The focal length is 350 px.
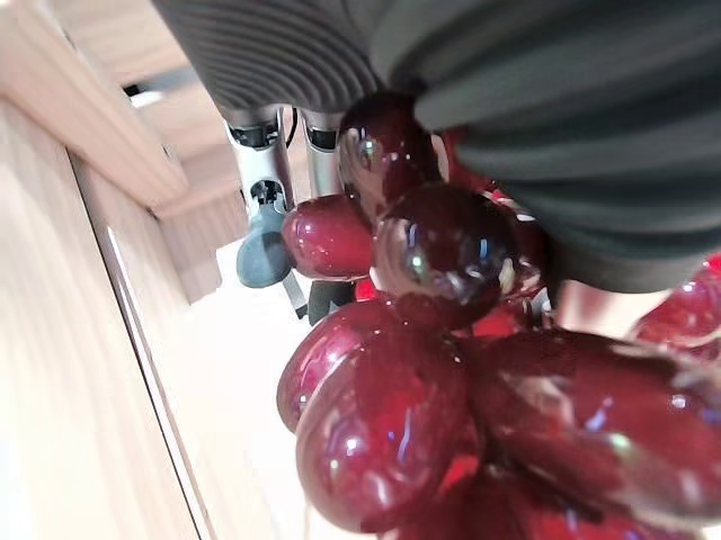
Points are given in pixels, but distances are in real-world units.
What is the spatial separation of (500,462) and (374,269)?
44 mm

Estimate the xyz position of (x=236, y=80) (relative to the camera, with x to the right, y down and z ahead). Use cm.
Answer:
(-2.9, -4.7, 7.9)

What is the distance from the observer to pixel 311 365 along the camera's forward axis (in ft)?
0.261

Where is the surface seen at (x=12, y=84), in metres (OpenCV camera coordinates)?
(-0.132, -0.077, 0.128)

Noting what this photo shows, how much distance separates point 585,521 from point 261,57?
10.2 centimetres

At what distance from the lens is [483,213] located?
0.065 metres

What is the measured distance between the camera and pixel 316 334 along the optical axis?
8.3 centimetres

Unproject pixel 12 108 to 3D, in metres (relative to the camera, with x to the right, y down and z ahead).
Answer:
(-0.132, -0.069, 0.130)

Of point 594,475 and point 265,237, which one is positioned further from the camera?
point 265,237

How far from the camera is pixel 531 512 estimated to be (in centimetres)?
5.9

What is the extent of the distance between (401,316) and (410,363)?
1.1 centimetres

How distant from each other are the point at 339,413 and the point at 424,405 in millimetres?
15

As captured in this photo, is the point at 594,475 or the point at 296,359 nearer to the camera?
the point at 594,475

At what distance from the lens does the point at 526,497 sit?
0.060 metres

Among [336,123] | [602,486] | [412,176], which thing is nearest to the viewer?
[602,486]

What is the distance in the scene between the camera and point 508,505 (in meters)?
0.060

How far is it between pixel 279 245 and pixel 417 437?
0.071m

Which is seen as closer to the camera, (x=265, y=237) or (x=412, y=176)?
(x=412, y=176)

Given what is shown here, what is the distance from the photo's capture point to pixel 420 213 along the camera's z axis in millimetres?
67

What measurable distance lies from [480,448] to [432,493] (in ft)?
0.040

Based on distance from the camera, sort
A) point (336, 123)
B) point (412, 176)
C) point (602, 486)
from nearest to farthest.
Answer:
point (602, 486) < point (412, 176) < point (336, 123)

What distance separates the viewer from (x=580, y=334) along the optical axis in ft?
0.218

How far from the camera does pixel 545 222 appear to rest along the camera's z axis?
6.6 cm
